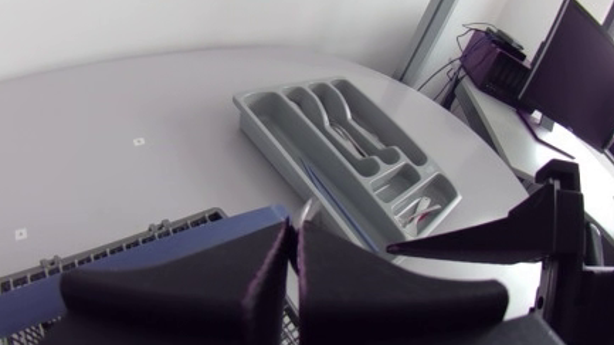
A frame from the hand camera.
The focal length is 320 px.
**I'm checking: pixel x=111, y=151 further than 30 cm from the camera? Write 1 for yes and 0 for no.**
1

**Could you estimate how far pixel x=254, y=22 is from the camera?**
It's roughly 74 cm from the lens.

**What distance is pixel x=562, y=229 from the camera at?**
Maybe 11 cm.

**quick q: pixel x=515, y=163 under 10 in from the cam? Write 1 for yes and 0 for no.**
0

